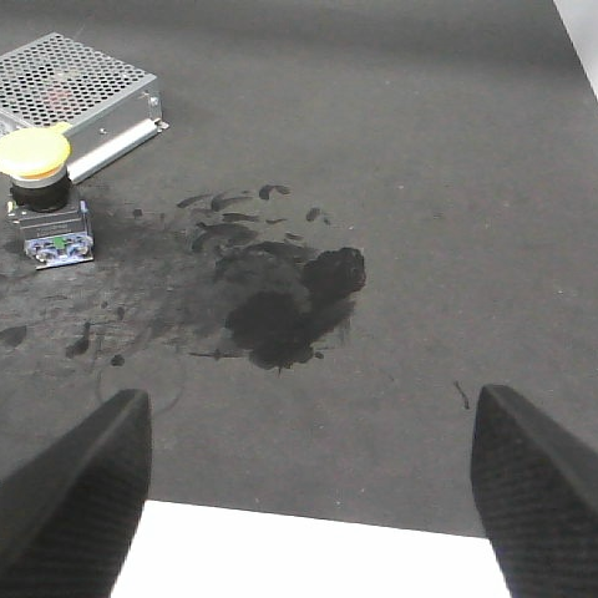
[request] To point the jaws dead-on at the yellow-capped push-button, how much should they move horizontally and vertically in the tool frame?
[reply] 5.7 inches to the left and 0.7 inches up
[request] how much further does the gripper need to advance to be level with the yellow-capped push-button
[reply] around 8.9 inches
